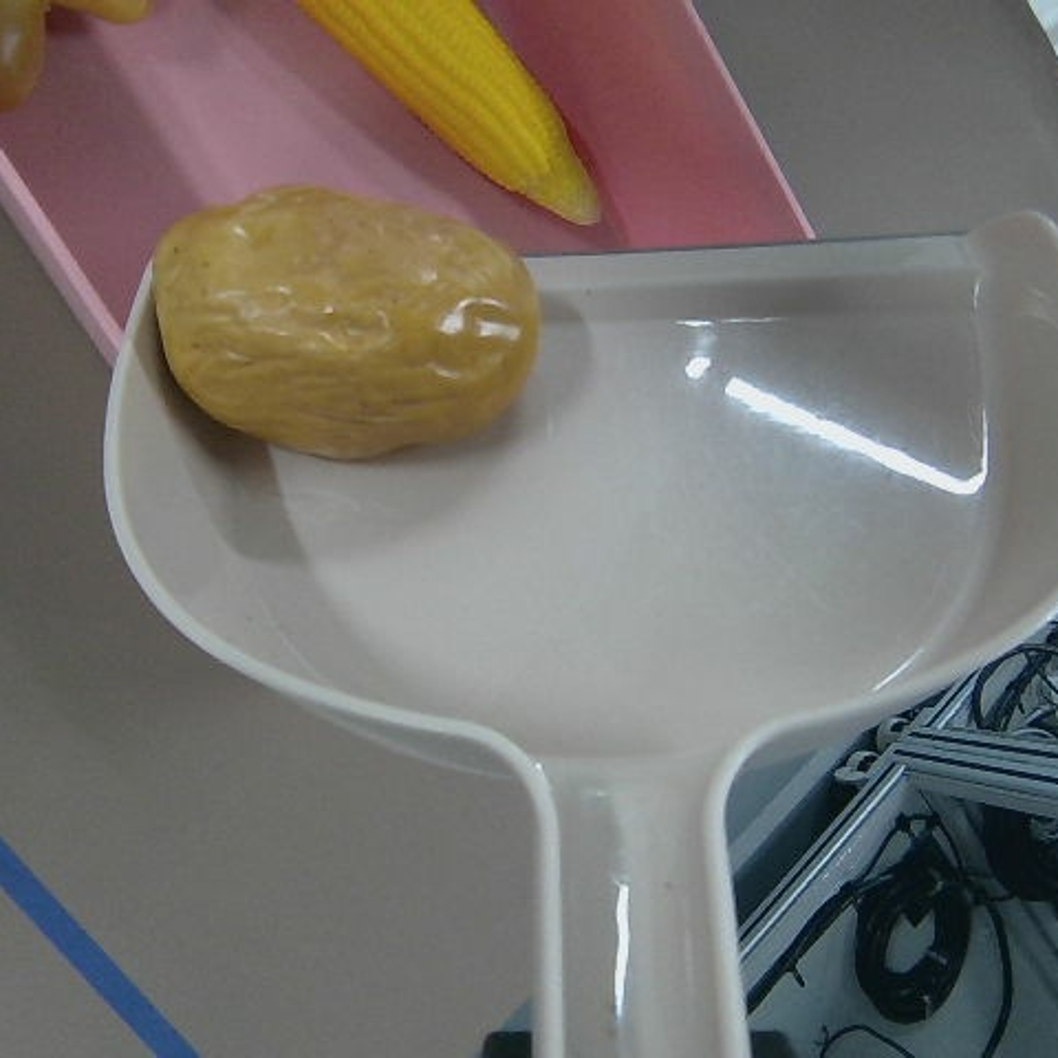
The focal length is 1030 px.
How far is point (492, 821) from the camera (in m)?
0.43
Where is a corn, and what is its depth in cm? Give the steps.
Pixel: (437, 54)
Edges: (431, 129), (507, 47)
Apparent size = sqrt((507 - 431)^2 + (129 - 47)^2) = 112 px
Actual size ≈ 4.4 cm
Distance from the camera = focal length * actual size / apparent size = 1030 * 4.4 / 112 = 40.5 cm
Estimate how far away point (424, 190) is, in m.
0.43
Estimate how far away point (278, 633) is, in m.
0.21
